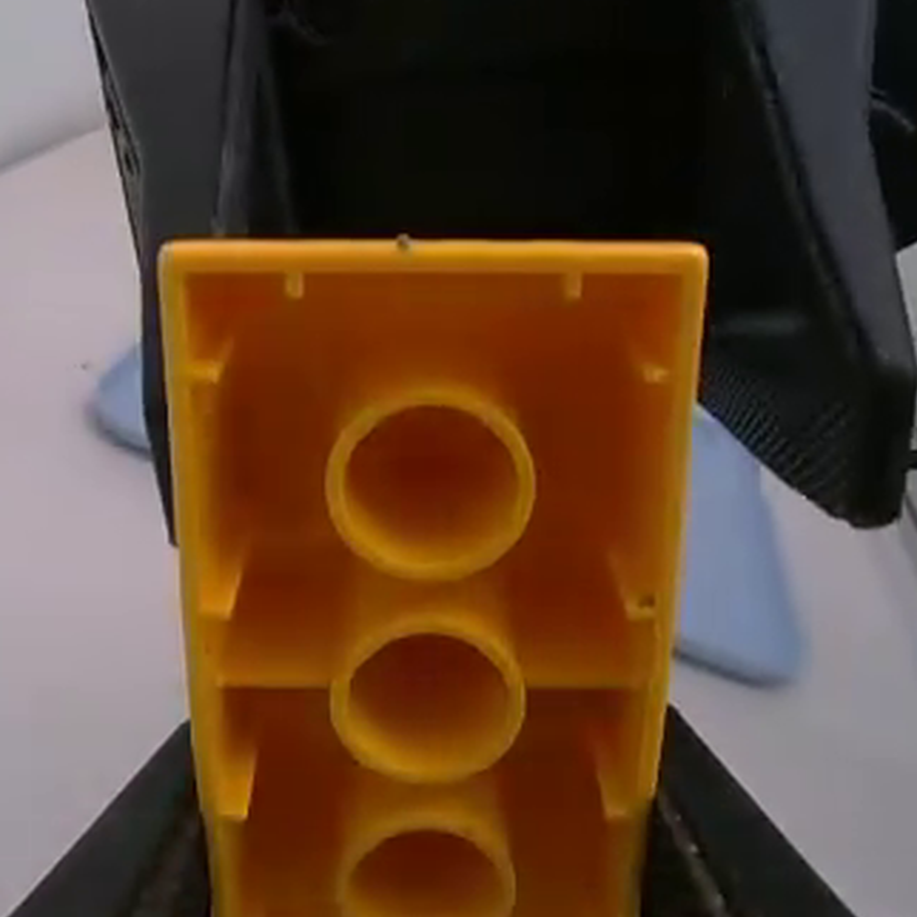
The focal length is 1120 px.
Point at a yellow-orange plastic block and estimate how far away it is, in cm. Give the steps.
Pixel: (431, 431)
Edge pixels: (186, 642), (670, 642)
Size in the image = 670 - 186 = 484 px
Physical size ≈ 3.2 cm
Distance from the camera = focal length · physical size / size in the image = 1120 · 3.2 / 484 = 7.4 cm
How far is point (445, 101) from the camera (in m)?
0.148
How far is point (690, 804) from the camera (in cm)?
7.3
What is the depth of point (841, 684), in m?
0.567
